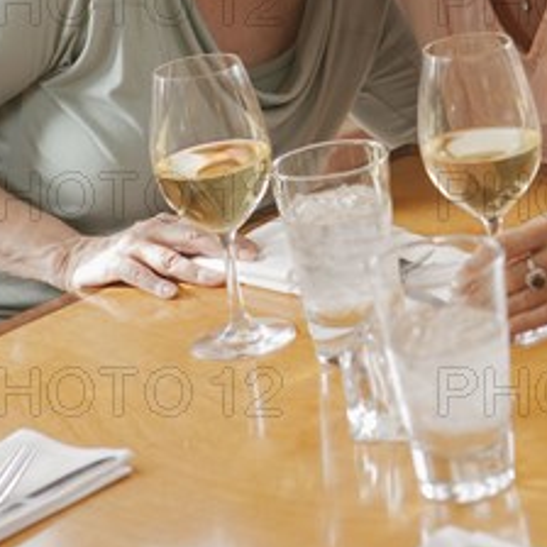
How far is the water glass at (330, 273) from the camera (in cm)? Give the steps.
Edge pixels: (334, 140), (356, 441)
Actual span: about 19.9 cm
Span in the image = sqrt((356 - 334)^2 + (441 - 140)^2) = 302 px
Focal length: about 2810 px
Distance = focal length * actual span / span in the image = 2810 * 19.9 / 302 = 185.2 cm
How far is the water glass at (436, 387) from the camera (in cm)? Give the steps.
Edge pixels: (437, 239), (459, 504)
Actual span: about 15.7 cm
Span in the image = sqrt((459 - 437)^2 + (504 - 239)^2) = 266 px
Distance = focal length * actual span / span in the image = 2810 * 15.7 / 266 = 165.9 cm
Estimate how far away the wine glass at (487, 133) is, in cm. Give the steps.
Edge pixels: (491, 32), (491, 235)
Actual span: about 13.8 cm
Span in the image = 235 - 32 = 203 px
Distance = focal length * actual span / span in the image = 2810 * 13.8 / 203 = 191.0 cm
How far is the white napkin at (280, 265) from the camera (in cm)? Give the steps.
Edge pixels: (198, 262), (424, 237)
Actual span: about 16.7 cm
Span in the image = sqrt((424 - 198)^2 + (262 - 237)^2) = 227 px
Distance = focal length * actual span / span in the image = 2810 * 16.7 / 227 = 206.7 cm
